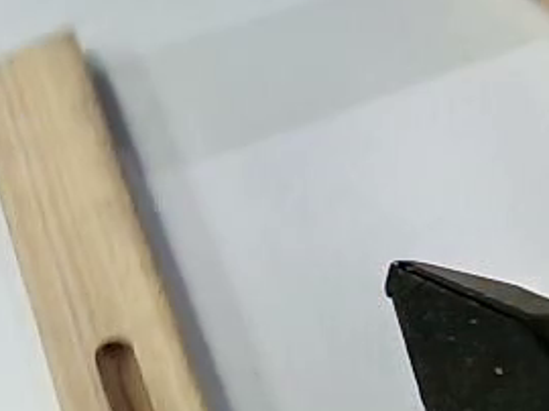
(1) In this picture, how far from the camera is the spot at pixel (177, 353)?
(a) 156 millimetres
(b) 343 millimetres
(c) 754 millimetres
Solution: a
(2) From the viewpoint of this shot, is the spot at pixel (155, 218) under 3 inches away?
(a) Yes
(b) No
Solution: b
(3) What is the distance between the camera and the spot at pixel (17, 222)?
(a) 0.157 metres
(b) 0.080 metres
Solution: a
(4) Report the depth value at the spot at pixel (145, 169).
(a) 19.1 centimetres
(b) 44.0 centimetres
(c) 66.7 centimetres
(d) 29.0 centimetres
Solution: a
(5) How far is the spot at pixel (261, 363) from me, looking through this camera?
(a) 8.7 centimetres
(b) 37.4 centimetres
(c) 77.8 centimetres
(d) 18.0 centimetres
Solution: d
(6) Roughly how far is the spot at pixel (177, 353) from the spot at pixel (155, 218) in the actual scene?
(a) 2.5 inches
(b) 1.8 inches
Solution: b
